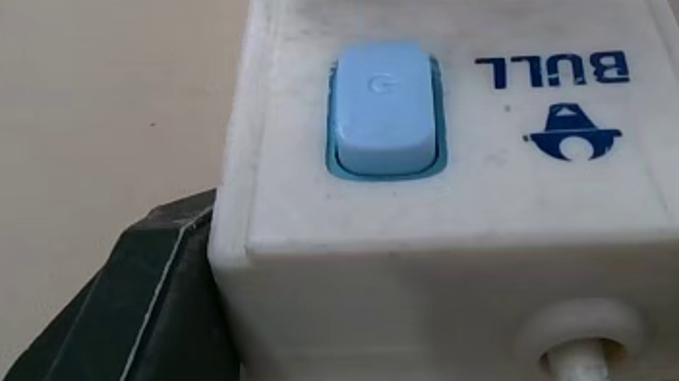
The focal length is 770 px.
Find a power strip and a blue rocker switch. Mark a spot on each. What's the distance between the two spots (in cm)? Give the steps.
Power strip: at (482, 173), depth ≈ 7.8 cm
Blue rocker switch: at (383, 109), depth ≈ 8.0 cm
Gap in the image plane ≈ 1.2 cm
Depth gap = 8.0 - 7.8 = 0.2 cm
Straight-line distance = √(gap in the image plane² + depth gap²) = √(1.2² + 0.2²) = 1.2 cm
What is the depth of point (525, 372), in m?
0.087
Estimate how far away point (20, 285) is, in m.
0.106
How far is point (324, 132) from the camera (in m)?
0.081
